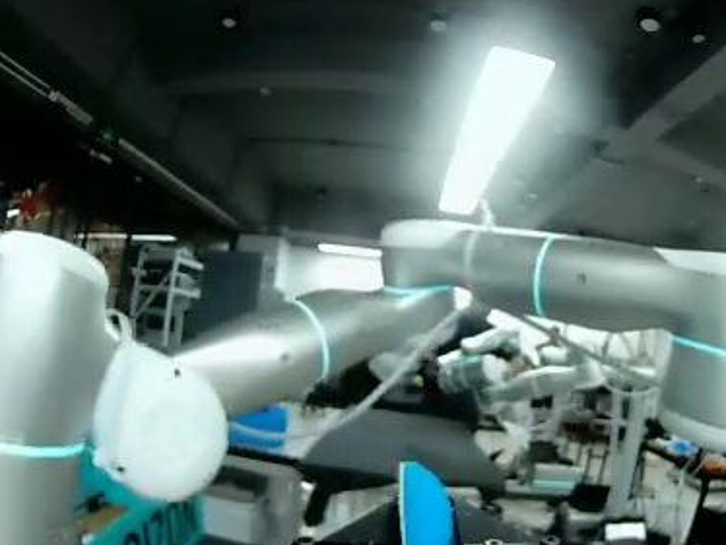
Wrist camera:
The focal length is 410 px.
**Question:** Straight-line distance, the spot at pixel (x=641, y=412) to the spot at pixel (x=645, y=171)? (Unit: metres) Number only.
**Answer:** 2.80

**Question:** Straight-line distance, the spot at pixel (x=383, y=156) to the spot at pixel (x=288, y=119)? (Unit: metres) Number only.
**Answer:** 1.27

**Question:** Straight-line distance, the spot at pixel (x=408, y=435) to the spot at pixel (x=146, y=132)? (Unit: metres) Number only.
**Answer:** 3.60

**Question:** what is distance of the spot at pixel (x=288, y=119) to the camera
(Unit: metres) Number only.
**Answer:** 4.37

